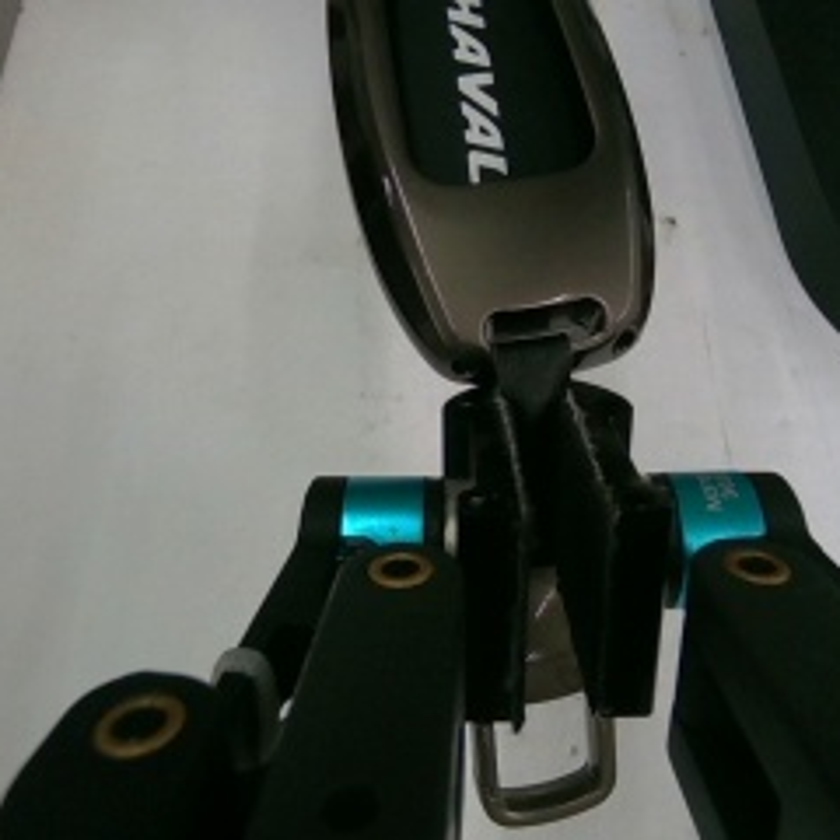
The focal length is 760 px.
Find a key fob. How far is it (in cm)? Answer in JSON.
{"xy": [484, 117], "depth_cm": 9.3}
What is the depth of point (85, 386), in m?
0.241
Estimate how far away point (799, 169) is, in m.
0.280
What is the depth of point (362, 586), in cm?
6.8
